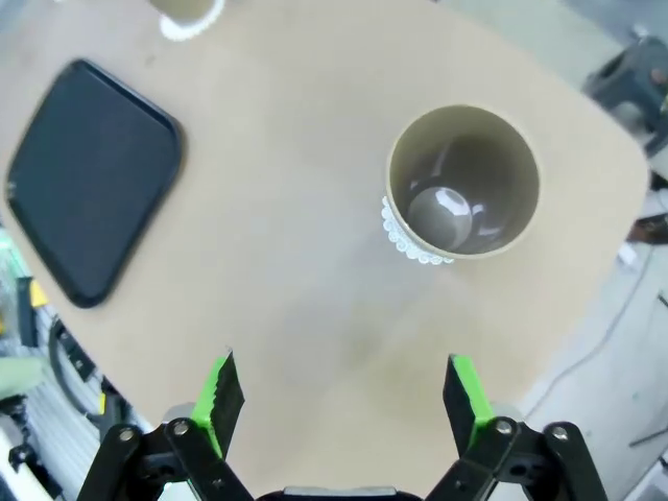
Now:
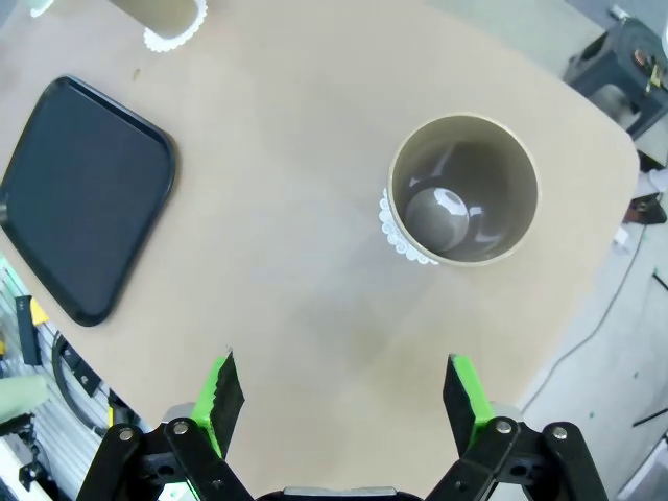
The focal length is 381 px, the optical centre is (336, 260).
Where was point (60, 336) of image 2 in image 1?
[57, 320]
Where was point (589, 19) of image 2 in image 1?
[610, 36]
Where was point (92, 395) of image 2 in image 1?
[85, 380]
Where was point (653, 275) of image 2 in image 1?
[659, 296]
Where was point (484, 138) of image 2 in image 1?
[489, 132]
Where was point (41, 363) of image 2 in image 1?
[37, 345]
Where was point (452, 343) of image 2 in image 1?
[449, 347]
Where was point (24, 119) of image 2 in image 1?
[37, 100]
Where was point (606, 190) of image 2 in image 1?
[614, 200]
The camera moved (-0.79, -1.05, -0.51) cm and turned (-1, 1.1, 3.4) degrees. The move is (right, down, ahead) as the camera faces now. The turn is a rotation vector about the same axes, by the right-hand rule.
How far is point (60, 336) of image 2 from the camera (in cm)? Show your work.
Match in image 1: (57, 320)
Lens distortion: too large to triangulate
Estimated depth ≈ 57.7 cm
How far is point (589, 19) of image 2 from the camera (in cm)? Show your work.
Match in image 1: (610, 36)
Lens distortion: too large to triangulate
Estimated depth ≈ 111.8 cm
